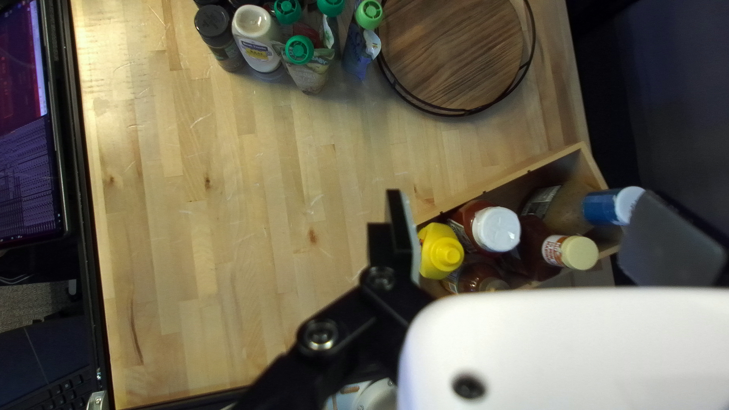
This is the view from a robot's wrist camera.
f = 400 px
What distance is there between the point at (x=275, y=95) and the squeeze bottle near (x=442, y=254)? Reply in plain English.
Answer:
The 3D distance between the point at (x=275, y=95) and the squeeze bottle near (x=442, y=254) comes to 34.8 centimeters.
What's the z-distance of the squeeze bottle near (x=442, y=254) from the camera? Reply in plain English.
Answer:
The distance between the lens and the squeeze bottle near (x=442, y=254) is 44.5 centimeters.
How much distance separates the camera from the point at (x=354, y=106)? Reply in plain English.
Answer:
The estimated depth of the point at (x=354, y=106) from the camera is 61.2 centimeters.
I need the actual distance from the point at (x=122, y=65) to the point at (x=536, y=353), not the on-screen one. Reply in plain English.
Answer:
The 3D distance between the point at (x=122, y=65) and the point at (x=536, y=353) comes to 67.6 centimeters.
